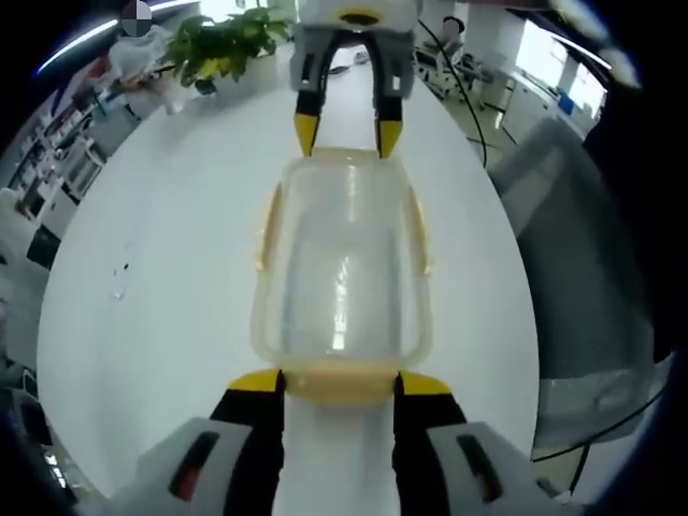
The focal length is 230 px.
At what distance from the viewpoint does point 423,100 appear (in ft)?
1.449

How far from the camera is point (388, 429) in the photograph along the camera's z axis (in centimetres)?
16.6

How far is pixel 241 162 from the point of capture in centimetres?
32.1

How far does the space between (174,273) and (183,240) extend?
1.98 inches

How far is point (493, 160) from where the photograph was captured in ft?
5.330

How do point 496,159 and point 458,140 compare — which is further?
point 496,159

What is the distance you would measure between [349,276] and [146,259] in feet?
0.988

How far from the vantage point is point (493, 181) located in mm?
310

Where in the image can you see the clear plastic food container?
(342, 270)

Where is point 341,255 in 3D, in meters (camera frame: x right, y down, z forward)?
(0.000, -0.010, 0.204)

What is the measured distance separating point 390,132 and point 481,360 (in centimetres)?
23.7

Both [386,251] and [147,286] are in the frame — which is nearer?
[386,251]

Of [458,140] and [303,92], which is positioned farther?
[458,140]

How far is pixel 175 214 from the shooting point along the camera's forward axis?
28.0cm

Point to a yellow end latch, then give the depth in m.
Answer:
(342, 382), 0.105 m

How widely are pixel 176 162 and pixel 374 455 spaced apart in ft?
1.878

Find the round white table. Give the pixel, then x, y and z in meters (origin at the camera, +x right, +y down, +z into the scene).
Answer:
[161,323], at (-0.219, 0.069, 0.207)

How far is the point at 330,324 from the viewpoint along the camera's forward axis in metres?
0.177

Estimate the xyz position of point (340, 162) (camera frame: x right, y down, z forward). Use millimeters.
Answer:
(-1, -97, 197)

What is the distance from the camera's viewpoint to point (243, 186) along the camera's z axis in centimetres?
29.5
